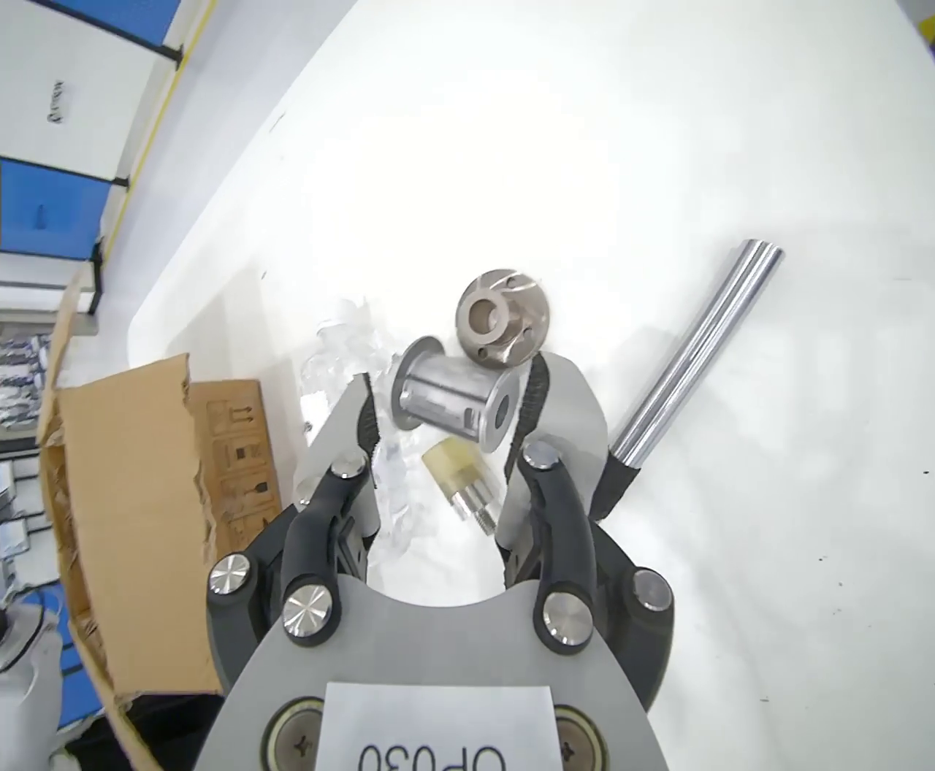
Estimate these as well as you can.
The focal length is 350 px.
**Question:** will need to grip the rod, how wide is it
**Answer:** 1.5 centimeters.

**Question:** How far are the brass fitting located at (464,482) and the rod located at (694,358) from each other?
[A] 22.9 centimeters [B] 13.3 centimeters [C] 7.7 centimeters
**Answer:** [B] 13.3 centimeters

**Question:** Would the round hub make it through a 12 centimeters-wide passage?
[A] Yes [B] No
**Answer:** [A] Yes

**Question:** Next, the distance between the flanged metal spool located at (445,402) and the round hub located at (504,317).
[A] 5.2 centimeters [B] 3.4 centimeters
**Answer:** [A] 5.2 centimeters

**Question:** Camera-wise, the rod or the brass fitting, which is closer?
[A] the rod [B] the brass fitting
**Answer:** [A] the rod

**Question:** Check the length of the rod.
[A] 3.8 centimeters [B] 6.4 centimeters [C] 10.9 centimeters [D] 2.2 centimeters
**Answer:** [C] 10.9 centimeters

